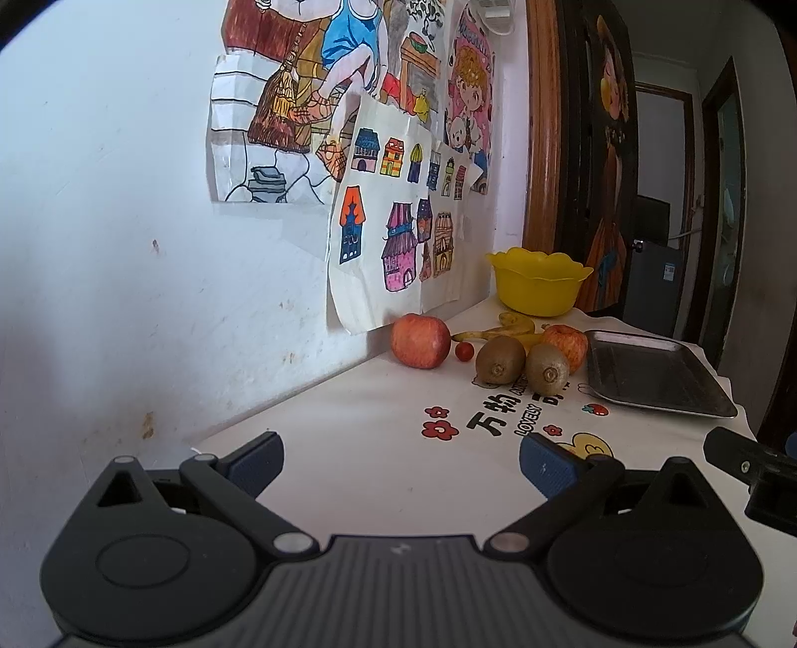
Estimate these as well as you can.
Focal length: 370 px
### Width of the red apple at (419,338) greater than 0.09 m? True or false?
false

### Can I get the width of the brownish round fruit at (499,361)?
0.052 m

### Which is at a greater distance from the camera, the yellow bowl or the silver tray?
the yellow bowl

